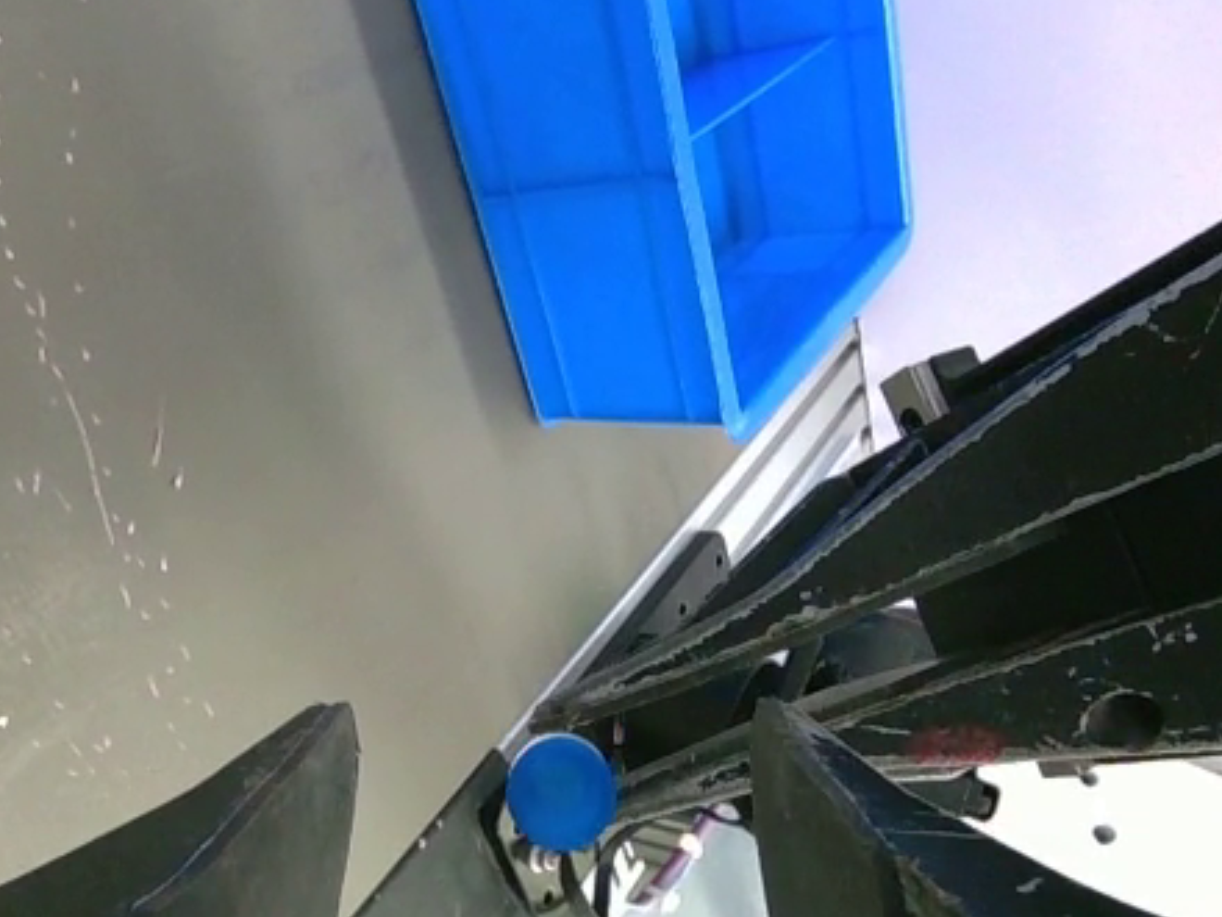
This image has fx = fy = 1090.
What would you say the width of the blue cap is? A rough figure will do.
about 13 mm

